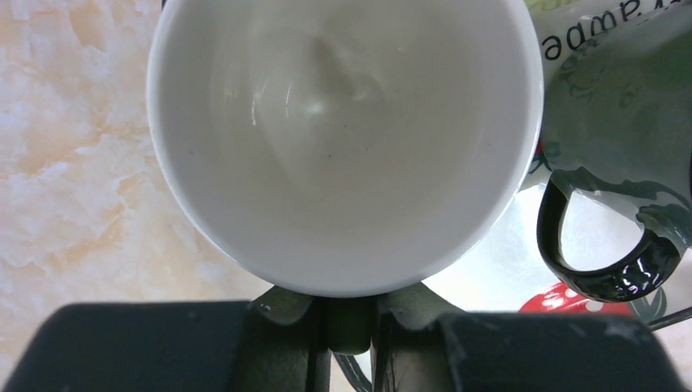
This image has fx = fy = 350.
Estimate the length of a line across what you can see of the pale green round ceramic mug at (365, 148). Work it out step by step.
True span ≈ 8.5 cm
Endpoints: (154, 148), (533, 148)
Span in the image = 533 - 154 = 379 px
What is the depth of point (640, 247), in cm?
10.9
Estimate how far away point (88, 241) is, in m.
0.191
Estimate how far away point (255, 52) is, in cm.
9.6
